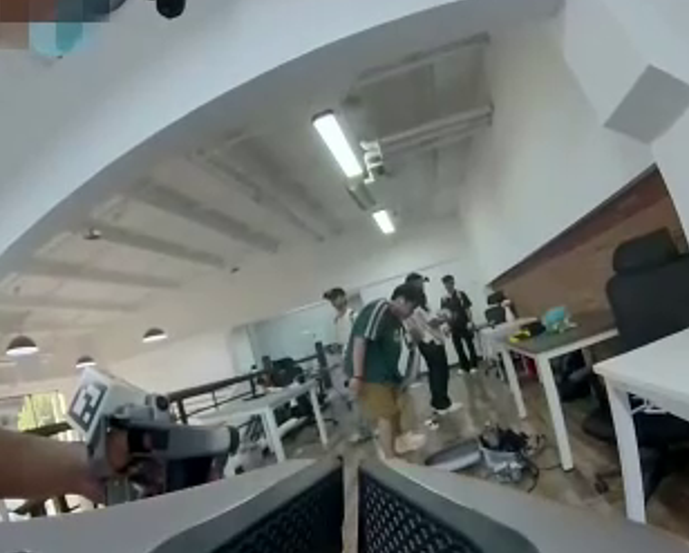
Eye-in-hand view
depth from camera for the spot at (x=88, y=43)
Give it in meters. Format: JSON
=> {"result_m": 1.53}
Give me the range from the camera to the spot at (x=119, y=357). Give it in meters. Format: JSON
=> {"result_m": 5.16}
Give me the range from the camera to the spot at (x=546, y=406). Give it in meters. Format: JSON
=> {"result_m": 2.54}
Work out how far the spot at (x=457, y=48) is from the spot at (x=546, y=406). Give it in meters. Format: JSON
=> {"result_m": 3.04}
Does the spot at (x=332, y=144) appear closer to the camera than the spot at (x=142, y=25) in this picture? Format: JSON
=> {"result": false}
distance from camera to the spot at (x=484, y=68)? Give it in meters. Format: JSON
=> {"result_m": 2.51}
